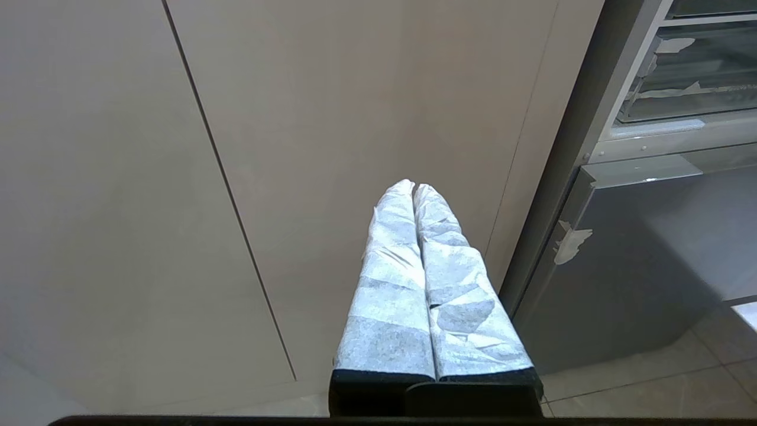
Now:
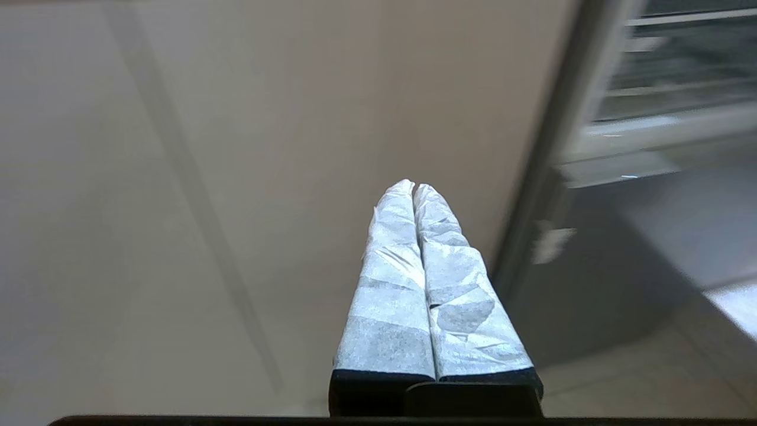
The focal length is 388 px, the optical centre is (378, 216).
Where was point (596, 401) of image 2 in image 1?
[611, 408]
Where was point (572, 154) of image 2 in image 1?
[598, 154]
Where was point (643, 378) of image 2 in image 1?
[661, 388]
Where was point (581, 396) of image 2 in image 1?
[596, 402]
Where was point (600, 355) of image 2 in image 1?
[617, 363]
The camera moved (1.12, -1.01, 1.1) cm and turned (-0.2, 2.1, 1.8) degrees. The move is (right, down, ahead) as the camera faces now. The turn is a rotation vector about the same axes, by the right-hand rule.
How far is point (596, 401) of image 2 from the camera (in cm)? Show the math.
Same point in image 1: (611, 408)
Lens distortion: small
With the camera's turn undone = (611, 408) rotated by (0.2, -2.1, -1.8) degrees = (597, 395)
Disparity in y = 395 − 401 = -6 px, too small to triangulate
Estimated depth ≈ 106.2 cm
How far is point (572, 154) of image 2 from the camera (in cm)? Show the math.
Same point in image 1: (598, 154)
Lens distortion: small
With the camera's turn undone = (598, 154) rotated by (0.2, -2.1, -1.8) degrees = (578, 147)
Disparity in y = 147 − 154 = -7 px, too small to triangulate
Estimated depth ≈ 57.1 cm
